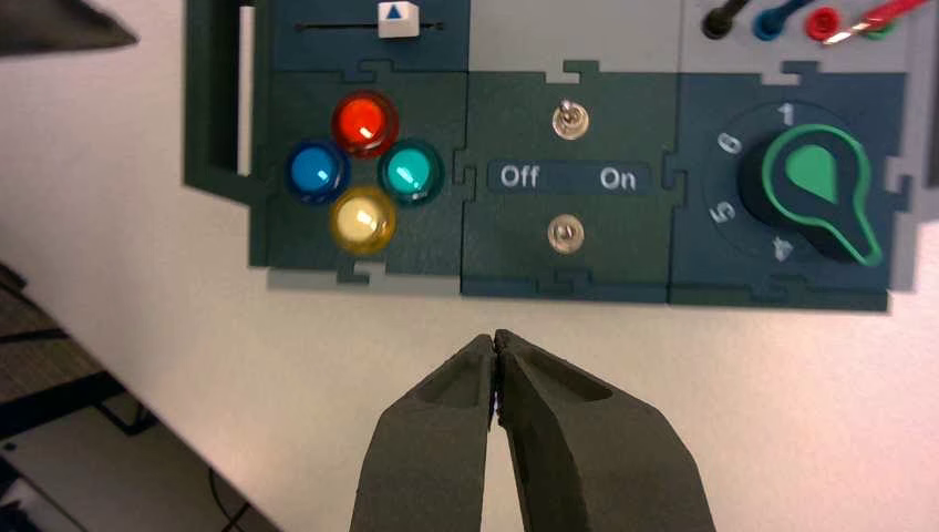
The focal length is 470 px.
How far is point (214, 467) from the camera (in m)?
0.338
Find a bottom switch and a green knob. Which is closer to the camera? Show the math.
Bottom switch: pixel (565, 234), depth ≈ 22.3 cm
Green knob: pixel (817, 183), depth ≈ 19.4 cm
Depths: 19.4 < 22.3
Closer to the camera: green knob
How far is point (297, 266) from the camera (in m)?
0.236
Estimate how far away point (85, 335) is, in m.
0.341
